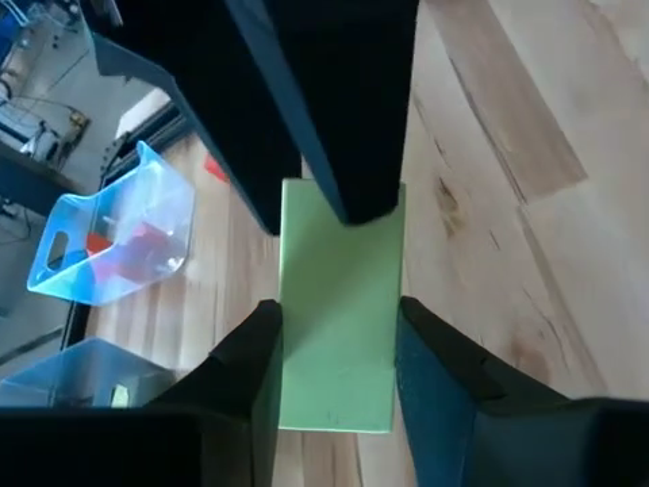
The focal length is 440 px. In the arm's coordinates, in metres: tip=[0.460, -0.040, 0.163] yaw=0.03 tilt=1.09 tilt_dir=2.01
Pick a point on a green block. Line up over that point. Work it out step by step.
Green block: at (341, 261)
Going straight down, the gripper lands at: (338, 324)
Error right in the picture ≈ 0.009 m
Error up in the picture ≈ 0.009 m
Picture right, in the arm's axes = (cos(yaw), sin(yaw)) = (cos(0.03), sin(0.03)) = (1.000, 0.030)
Picture up, in the arm's axes = (-sin(yaw), cos(yaw)) = (-0.030, 1.000)
Move = error right * picture right + error up * picture up = 0.009 * (1.000, 0.030) + 0.009 * (-0.030, 1.000) = (0.009, 0.009) m
New position = tip + move = (0.460, -0.040) + (0.009, 0.009) = (0.469, -0.031) m
Length of the move = sqrt(0.009^2 + 0.009^2) = 0.013 m
Lined up to begin with (within 0.02 m)? 0.013 < 0.02, so yes
